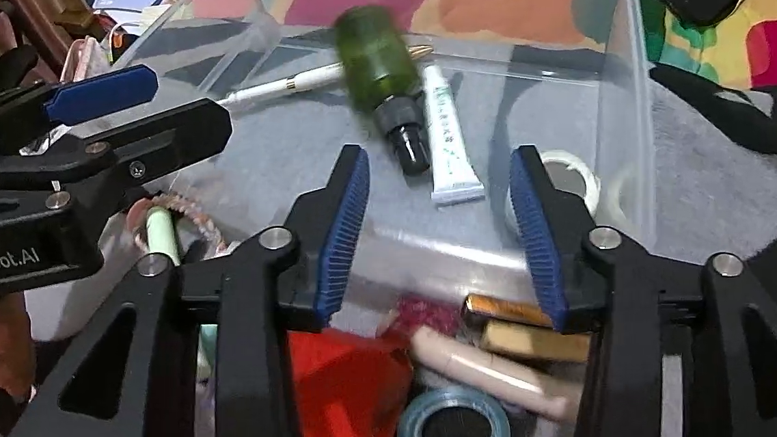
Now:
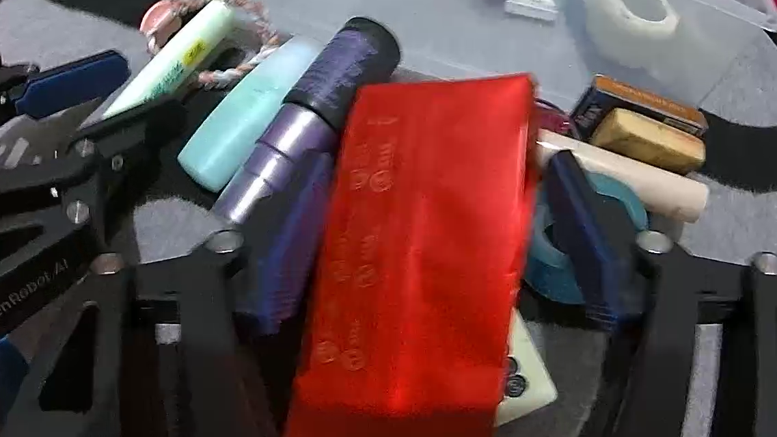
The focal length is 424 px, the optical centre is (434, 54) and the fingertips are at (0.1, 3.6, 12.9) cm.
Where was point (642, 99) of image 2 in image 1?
[510, 311]
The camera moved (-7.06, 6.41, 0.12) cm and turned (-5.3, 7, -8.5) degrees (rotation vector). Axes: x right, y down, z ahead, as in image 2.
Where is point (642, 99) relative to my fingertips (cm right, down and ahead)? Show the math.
In image 1: (510, 311)
Lens distortion: significant, but it mostly cancels in the depth
With the camera's turn undone = (510, 311) rotated by (5.3, -7, 8.5) degrees = (422, 262)
Shift in x = 422 − 642 = -220 px
Pixels from centre = 422 − 434 = -12 px
Depth = (focal length × move right − pixels from centre × move ahead) / shift = (424 × (-7.06) − (-12) × 0.12) / (-220) = (-2993.44 − (-1.44)) / (-220) = -2992 / (-220) = 13.6 cm
Right of the camera ≈ 7.3 cm
Down from the camera ≈ 1.6 cm
From the fingertips = (right, down, depth) − fingertips = (7.3, 1.6, 13.6) − (0.1, 3.6, 12.9) = (7.2, -2.0, 0.7) cm
Between the fingers? no
